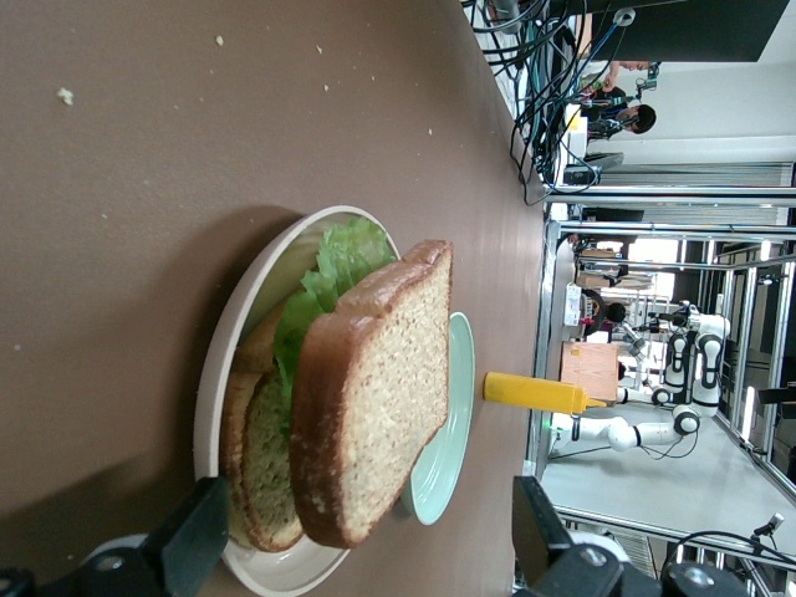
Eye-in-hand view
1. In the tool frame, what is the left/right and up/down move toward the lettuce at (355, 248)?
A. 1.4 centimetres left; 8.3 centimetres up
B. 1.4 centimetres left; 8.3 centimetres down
A. 1.4 centimetres left; 8.3 centimetres up
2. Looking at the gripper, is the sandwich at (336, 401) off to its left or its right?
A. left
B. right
A. left
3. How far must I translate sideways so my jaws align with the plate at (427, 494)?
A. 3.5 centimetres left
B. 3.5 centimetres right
B. 3.5 centimetres right
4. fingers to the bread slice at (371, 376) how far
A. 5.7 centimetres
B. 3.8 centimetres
B. 3.8 centimetres
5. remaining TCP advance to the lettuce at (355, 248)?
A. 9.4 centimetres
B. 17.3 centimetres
A. 9.4 centimetres
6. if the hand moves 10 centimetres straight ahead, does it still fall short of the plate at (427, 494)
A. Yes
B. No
A. Yes
